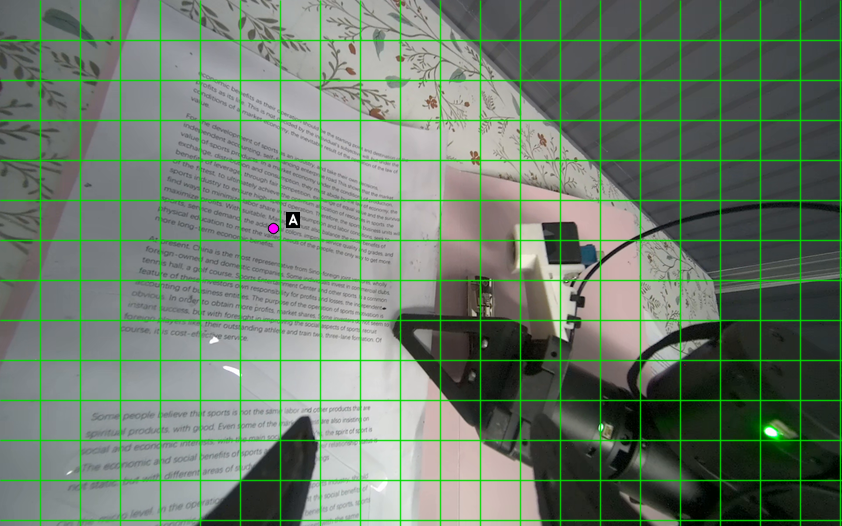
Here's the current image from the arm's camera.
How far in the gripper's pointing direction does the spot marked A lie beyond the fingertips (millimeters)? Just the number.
127

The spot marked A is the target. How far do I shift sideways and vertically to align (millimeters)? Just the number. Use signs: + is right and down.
(-97, -18)

